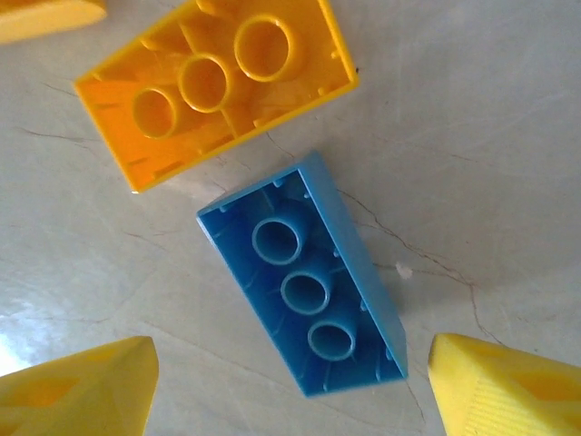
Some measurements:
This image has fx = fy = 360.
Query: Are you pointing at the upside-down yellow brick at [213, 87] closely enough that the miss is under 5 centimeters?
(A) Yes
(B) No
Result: (B)
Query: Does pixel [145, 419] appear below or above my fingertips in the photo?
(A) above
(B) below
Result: (B)
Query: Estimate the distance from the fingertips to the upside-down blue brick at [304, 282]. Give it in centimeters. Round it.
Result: 2 centimeters
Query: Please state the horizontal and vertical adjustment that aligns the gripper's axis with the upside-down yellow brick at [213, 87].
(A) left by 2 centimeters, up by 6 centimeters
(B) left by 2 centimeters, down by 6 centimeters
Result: (A)
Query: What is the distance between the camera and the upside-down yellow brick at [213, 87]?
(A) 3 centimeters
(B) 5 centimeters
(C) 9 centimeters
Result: (C)
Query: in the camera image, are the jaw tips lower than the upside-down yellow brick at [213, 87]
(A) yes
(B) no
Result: (A)
